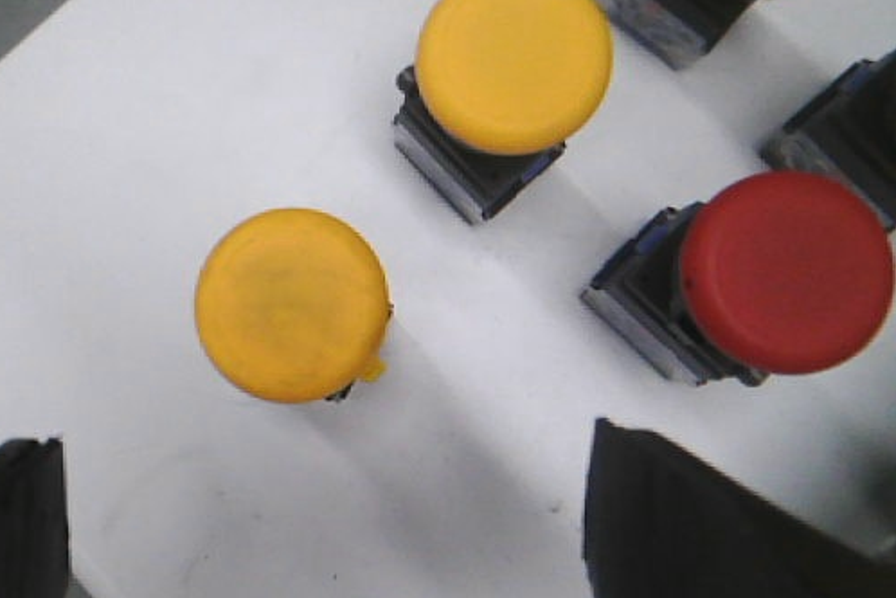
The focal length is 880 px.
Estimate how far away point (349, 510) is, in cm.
23.7
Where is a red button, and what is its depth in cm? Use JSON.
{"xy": [787, 256], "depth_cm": 16.6}
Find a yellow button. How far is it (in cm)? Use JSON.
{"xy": [515, 53], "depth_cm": 17.2}
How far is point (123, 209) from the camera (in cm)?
25.1
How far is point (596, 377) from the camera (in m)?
0.238
